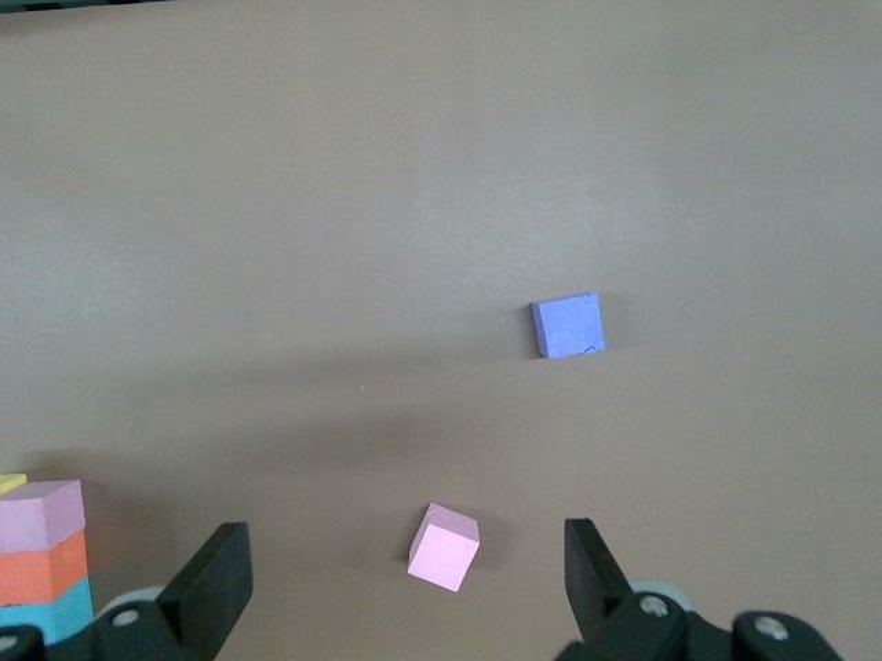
* **the pink block seen at (x=445, y=544) - width:** 64 millimetres.
* **required jaw opening for the purple block seen at (x=568, y=322):** 66 millimetres.
* **the orange block seen at (x=35, y=577) → the purple block seen at (x=568, y=322) length:** 642 millimetres.
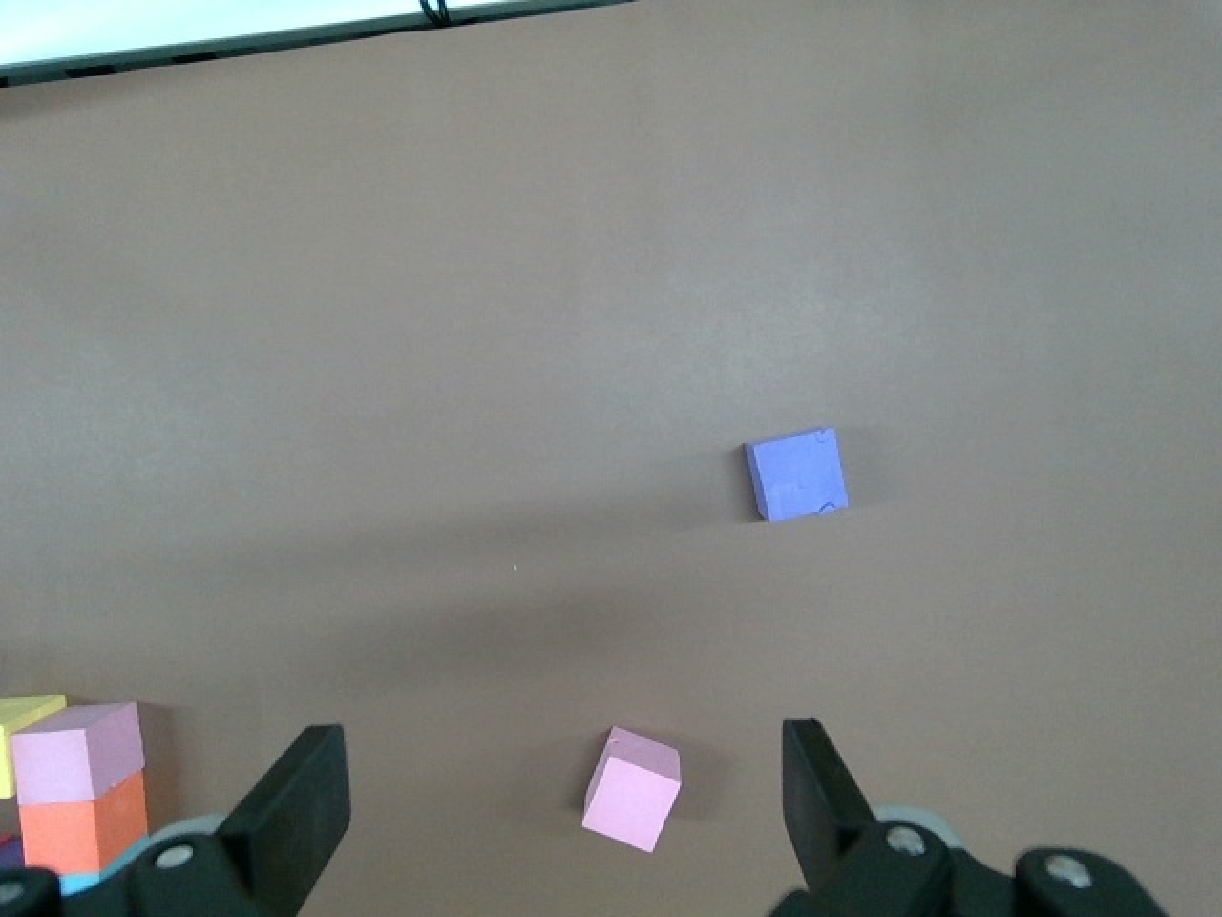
* **the pink block seen at (x=634, y=788) → the orange block seen at (x=69, y=839) length:** 460 millimetres.
